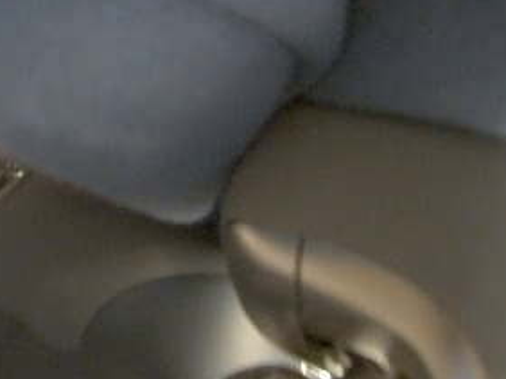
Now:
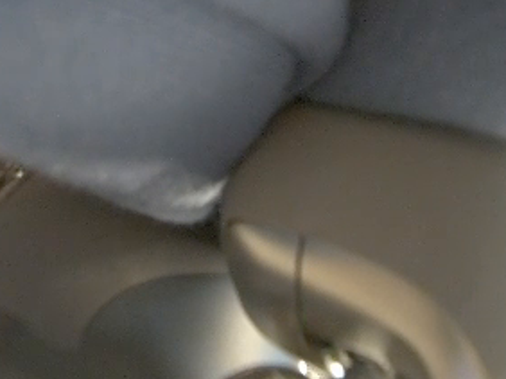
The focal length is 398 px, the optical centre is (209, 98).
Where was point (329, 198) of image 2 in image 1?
moved
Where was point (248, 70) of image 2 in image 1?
moved
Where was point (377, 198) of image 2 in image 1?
moved
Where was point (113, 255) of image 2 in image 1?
moved
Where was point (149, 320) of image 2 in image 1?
moved
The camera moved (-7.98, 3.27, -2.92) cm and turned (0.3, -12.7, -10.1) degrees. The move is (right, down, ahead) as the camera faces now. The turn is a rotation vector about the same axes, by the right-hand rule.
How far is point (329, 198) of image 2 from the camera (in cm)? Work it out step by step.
Match in image 1: it moved, so can't triangulate
Depth ≈ 5.3 cm
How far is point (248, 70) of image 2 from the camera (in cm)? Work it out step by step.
Match in image 1: it moved, so can't triangulate
Depth ≈ 5.6 cm
